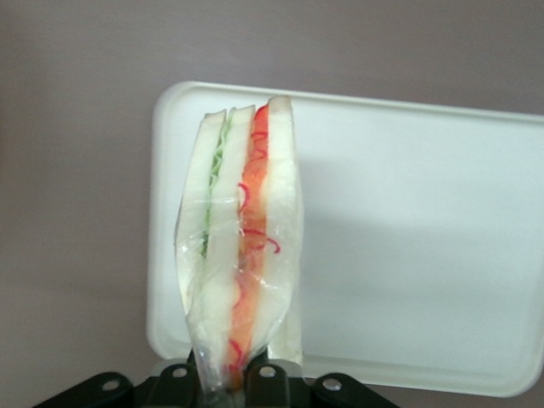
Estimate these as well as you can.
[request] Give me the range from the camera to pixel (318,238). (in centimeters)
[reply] Around 35.8 cm.
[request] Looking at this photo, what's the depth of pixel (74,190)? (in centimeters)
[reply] 35.6 cm or so.
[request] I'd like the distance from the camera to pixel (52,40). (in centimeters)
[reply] It's about 33.4 cm away.
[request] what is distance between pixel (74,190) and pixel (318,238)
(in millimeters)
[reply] Best guess: 232 mm.
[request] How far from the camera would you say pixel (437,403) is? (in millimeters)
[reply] 385 mm.
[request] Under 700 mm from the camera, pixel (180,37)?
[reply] yes
